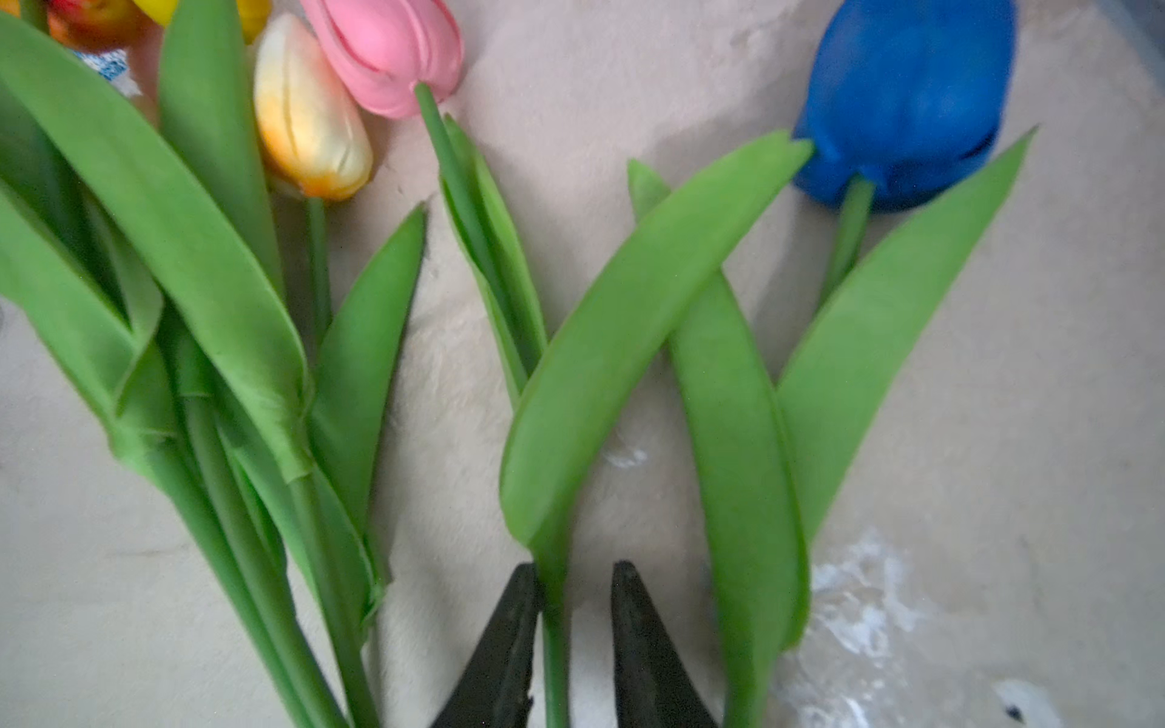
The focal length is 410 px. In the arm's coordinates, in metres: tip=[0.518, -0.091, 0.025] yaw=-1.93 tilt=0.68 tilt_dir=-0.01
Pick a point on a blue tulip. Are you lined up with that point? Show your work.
Blue tulip: at (901, 93)
Spot straight below the gripper: (579, 582)
Offset right in the picture ≈ 0.067 m
Offset up in the picture ≈ 0.091 m
Picture right, in the arm's axes = (cos(yaw), sin(yaw)) = (cos(-1.93), sin(-1.93)) = (-0.352, -0.936)
Picture up, in the arm's axes = (-sin(yaw), cos(yaw)) = (0.936, -0.352)
Move = offset right × picture right + offset up × picture up = 0.067 × (-0.352, -0.936) + 0.091 × (0.936, -0.352) = (0.062, -0.095) m
New position = tip + move = (0.518, -0.091) + (0.062, -0.095) = (0.580, -0.186) m
Length of the move = √(0.062² + (-0.095)²) = 0.113 m
Lined up (within 0.02 m)? 0.113 ≥ 0.02, so no
